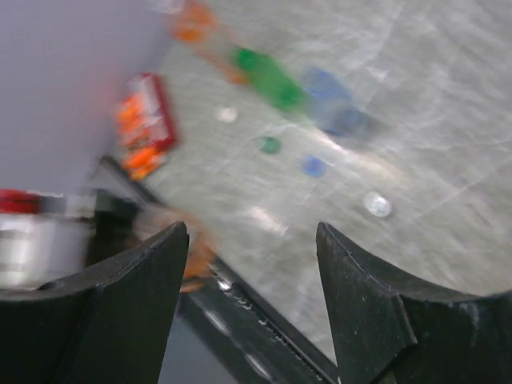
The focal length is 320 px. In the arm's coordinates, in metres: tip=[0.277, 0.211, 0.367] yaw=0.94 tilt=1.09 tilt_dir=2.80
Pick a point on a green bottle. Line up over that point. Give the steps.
Green bottle: pixel (269, 80)
Spot straight below the gripper: (379, 233)
Offset right in the image ~ -0.135 m
Offset up in the image ~ 0.234 m
Image right, in the arm's axes = (cos(yaw), sin(yaw)) = (cos(0.94), sin(0.94)) = (0.590, 0.808)
Image up, in the arm's axes = (-sin(yaw), cos(yaw)) = (-0.808, 0.590)
Move = offset right * image right + offset up * image up = -0.135 * (0.590, 0.808) + 0.234 * (-0.808, 0.590) = (-0.269, 0.029) m
Target = tip + move = (0.277, 0.211) + (-0.269, 0.029) = (0.008, 0.240) m
Length of the move = sqrt((-0.269)**2 + 0.029**2) = 0.271 m
Lined up before moving (within 0.02 m)? 0.271 >= 0.02, so no
